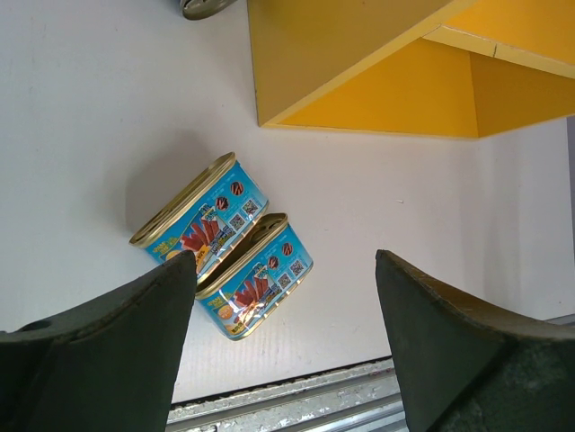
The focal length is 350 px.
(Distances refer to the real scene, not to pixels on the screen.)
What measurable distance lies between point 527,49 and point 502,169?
36.9cm

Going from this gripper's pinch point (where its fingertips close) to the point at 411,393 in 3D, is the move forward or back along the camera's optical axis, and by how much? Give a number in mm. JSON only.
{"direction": "back", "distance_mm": 41}

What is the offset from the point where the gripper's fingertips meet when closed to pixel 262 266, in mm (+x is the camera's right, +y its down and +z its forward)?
(-19, 20, 119)

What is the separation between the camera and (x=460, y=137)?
47.3cm

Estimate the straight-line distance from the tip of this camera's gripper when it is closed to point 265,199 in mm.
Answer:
133

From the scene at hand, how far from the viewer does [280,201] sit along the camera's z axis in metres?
0.340

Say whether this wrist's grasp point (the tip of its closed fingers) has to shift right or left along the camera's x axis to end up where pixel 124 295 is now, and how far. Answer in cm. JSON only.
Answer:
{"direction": "left", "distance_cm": 4.4}

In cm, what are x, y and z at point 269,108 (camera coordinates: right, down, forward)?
(-1.8, -9.6, 31.0)

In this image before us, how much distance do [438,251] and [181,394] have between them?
13.47 inches

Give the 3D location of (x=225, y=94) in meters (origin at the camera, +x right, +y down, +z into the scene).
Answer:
(-0.058, -0.111, 0.317)

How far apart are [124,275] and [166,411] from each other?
0.179 meters

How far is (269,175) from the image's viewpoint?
335mm

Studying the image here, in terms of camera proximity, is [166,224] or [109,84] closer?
[166,224]

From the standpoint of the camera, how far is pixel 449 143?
475mm

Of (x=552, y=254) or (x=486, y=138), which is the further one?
(x=552, y=254)

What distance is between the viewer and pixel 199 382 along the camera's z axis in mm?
291

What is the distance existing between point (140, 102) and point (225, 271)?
0.154 m

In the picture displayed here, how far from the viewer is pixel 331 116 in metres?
0.365

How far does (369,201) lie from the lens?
0.396 meters

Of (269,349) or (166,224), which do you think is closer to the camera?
(166,224)

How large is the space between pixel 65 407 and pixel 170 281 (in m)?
0.054

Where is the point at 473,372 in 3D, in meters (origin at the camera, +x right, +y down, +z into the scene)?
(0.038, 0.032, 0.071)

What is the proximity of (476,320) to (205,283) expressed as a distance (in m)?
0.205

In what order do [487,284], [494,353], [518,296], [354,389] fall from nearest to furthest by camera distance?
[494,353]
[354,389]
[487,284]
[518,296]

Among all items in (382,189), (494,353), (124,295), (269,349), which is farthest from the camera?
(382,189)

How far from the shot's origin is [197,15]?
29.6 cm

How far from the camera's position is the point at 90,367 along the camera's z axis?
0.069 metres
